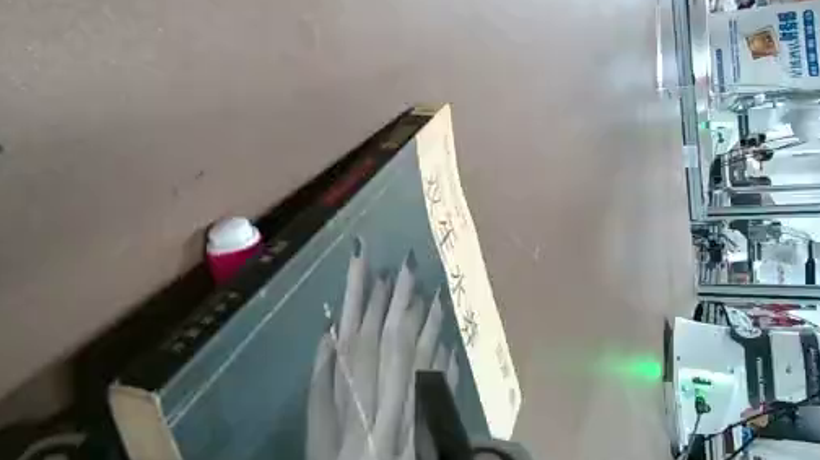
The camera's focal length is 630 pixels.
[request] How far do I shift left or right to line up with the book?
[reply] 0.6 centimeters left.
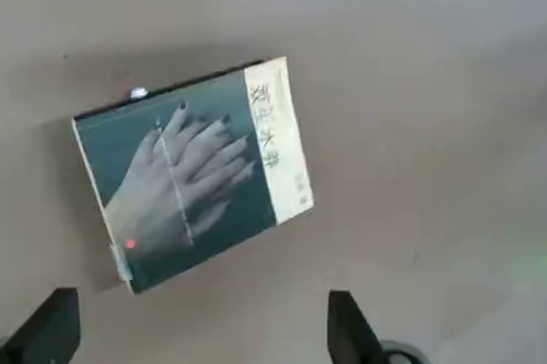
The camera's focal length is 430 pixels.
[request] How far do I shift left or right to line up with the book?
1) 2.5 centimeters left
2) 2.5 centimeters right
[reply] 1
